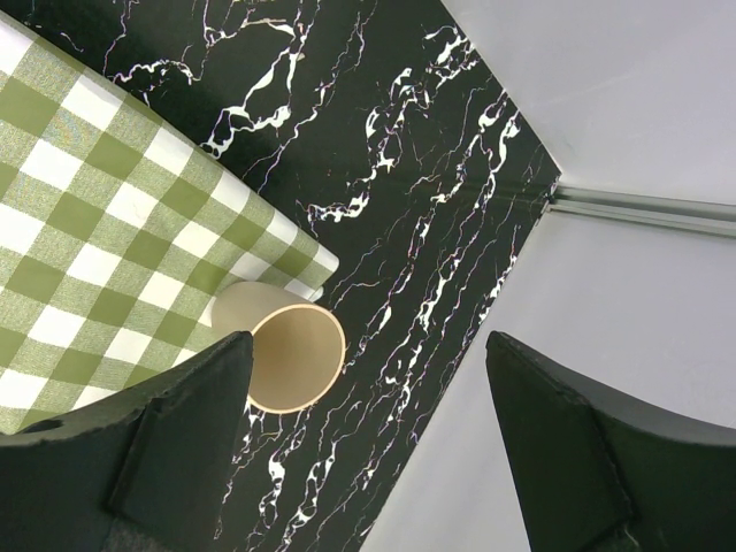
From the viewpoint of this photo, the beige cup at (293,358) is 0.343 m away.
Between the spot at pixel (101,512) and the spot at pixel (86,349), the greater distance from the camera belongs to the spot at pixel (86,349).
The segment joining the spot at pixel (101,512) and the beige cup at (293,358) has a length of 0.278 m.
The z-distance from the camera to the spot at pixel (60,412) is 0.319 m.
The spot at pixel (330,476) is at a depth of 0.494 m.
